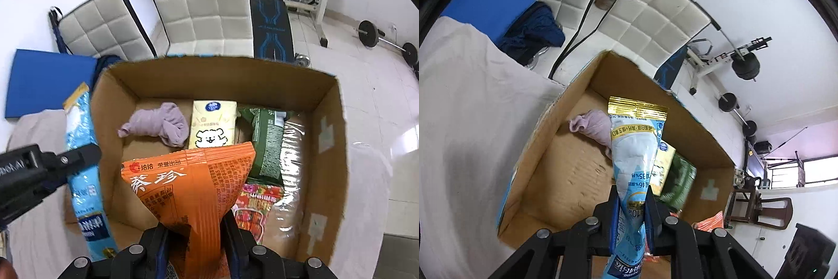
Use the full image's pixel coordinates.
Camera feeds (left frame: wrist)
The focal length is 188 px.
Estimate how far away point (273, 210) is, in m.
0.250
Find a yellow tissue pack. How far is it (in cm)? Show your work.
Pixel: (213, 127)
Edge pixels: (190, 123), (235, 126)
Size in pixels = √((235 − 190)² + (126 − 123)²) = 45 px
True size ≈ 6.2 cm
Distance = focal length × true size ÷ size in pixels = 188 × 6.2 ÷ 45 = 25.9 cm
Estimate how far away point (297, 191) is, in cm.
24.6
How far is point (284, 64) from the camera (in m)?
0.182
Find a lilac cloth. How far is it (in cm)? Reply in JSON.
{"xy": [159, 124], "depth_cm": 27.4}
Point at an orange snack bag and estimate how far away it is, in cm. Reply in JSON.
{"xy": [192, 178], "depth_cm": 8.0}
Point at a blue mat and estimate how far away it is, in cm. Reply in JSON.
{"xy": [46, 81], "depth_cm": 52.2}
